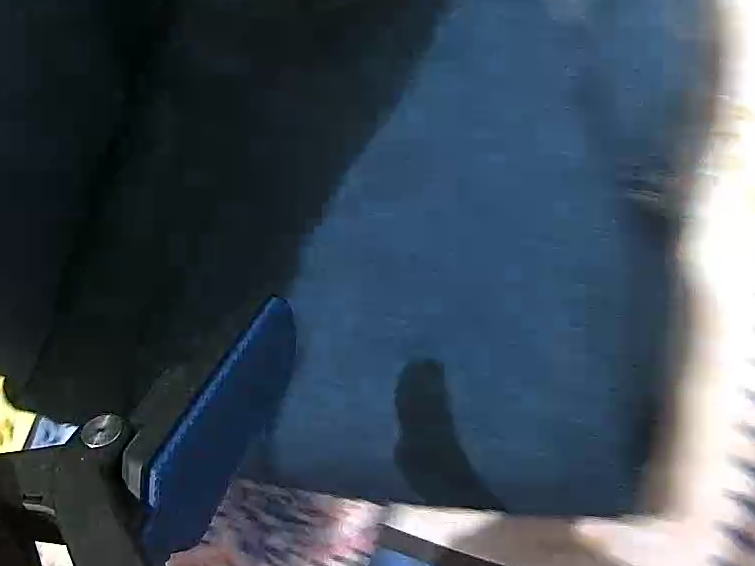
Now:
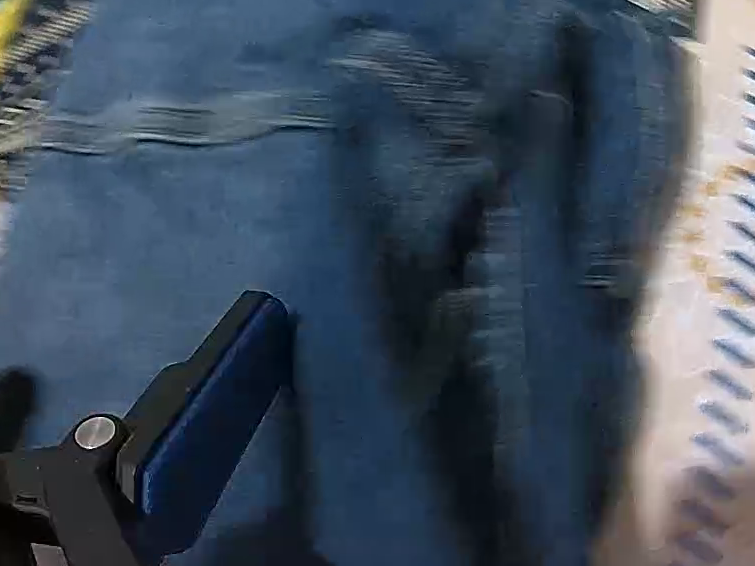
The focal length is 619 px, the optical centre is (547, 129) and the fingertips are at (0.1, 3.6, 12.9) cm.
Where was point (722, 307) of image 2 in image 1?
out of view
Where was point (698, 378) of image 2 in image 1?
[751, 300]
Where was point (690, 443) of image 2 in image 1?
[747, 369]
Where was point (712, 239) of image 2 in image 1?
[754, 163]
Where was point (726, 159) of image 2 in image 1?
out of view
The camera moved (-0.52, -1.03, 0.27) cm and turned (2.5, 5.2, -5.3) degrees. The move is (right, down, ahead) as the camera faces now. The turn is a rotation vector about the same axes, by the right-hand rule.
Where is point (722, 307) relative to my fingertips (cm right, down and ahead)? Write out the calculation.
In image 1: out of view, so can't triangulate
Estimated depth: about 16.7 cm
Right of the camera: about 5.0 cm
Down from the camera: about 5.1 cm
Offset = (right, down, depth) - fingertips = (5.0, 5.1, 16.7) - (0.1, 3.6, 12.9) = (4.9, 1.5, 3.8) cm
Between the fingers? no
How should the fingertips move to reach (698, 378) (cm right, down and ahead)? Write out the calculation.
In image 1: (751, 300)
Lens distortion: too large to triangulate
Estimated depth: about 15.6 cm
Right of the camera: about 4.1 cm
Down from the camera: about 6.8 cm
Offset = (right, down, depth) - fingertips = (4.1, 6.8, 15.6) - (0.1, 3.6, 12.9) = (4.0, 3.2, 2.7) cm
Between the fingers? no
